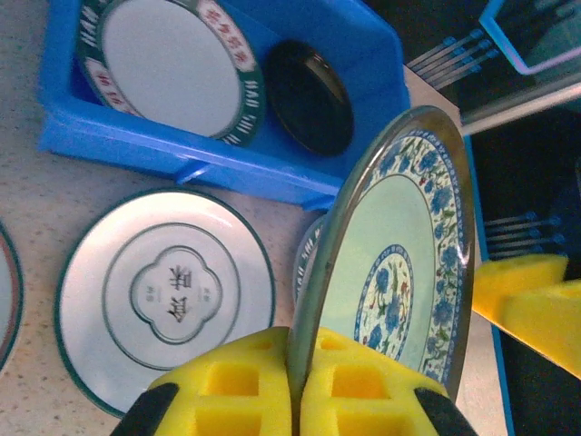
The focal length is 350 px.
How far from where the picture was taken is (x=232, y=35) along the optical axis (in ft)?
1.191

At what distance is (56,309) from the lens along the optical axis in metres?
0.221

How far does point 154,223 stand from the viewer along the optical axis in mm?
285

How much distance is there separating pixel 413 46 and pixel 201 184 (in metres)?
0.520

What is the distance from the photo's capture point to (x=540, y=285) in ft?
0.657

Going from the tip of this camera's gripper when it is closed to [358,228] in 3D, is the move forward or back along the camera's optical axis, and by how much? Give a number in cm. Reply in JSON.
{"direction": "forward", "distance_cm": 3.5}

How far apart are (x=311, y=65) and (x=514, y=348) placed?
701mm

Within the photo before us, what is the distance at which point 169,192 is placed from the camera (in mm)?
287

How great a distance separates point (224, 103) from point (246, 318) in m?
0.209

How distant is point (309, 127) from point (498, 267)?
0.276 m

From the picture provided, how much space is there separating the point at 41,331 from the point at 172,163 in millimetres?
142

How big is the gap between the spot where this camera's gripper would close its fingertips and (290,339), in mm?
24

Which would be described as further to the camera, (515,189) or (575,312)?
(515,189)

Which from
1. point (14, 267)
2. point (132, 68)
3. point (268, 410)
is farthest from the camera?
point (132, 68)

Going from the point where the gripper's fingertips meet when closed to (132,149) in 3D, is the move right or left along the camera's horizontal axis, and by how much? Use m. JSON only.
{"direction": "left", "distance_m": 0.106}

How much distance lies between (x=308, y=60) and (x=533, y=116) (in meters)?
0.607

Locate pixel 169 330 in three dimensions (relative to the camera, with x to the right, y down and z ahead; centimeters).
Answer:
(-9.6, 8.9, 27.8)

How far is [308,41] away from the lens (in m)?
0.447

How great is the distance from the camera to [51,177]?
0.817ft

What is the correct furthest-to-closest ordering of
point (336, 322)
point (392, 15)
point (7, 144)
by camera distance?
point (392, 15), point (7, 144), point (336, 322)

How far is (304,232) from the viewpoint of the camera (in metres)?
0.409

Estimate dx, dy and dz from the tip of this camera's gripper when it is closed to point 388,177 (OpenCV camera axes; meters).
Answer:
(0.036, -0.049, 0.041)

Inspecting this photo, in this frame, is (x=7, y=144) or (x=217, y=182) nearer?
(x=7, y=144)

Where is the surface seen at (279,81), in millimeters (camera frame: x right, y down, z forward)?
(-13, -156, 404)

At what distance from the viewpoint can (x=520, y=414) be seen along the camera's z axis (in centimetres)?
70.6

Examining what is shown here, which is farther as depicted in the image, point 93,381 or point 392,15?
point 392,15

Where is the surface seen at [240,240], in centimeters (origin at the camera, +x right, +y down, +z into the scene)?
(-4.7, 2.1, 33.2)
